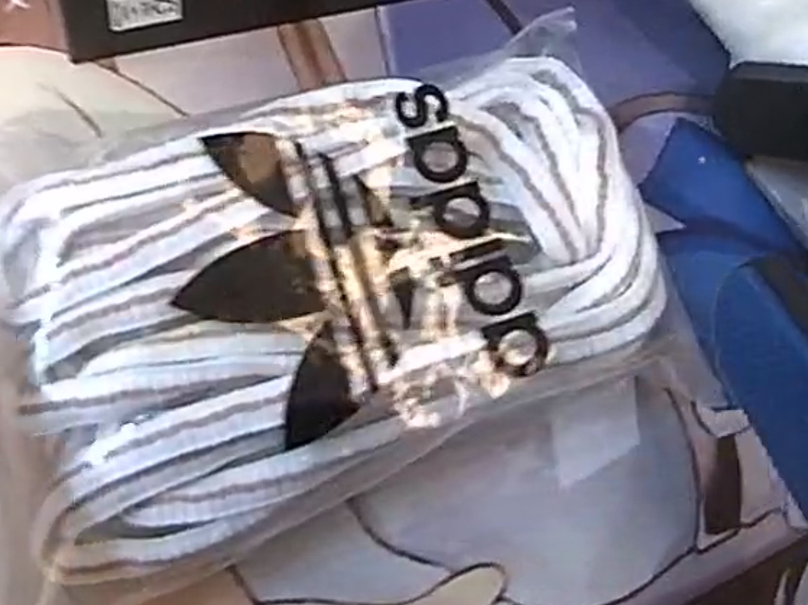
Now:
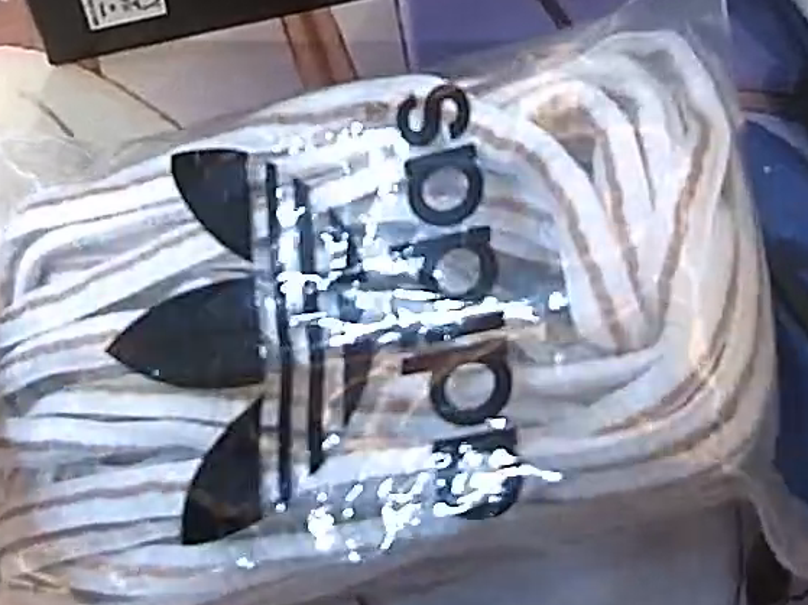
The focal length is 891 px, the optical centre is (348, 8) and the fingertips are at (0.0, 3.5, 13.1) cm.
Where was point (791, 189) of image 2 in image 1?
[723, 178]
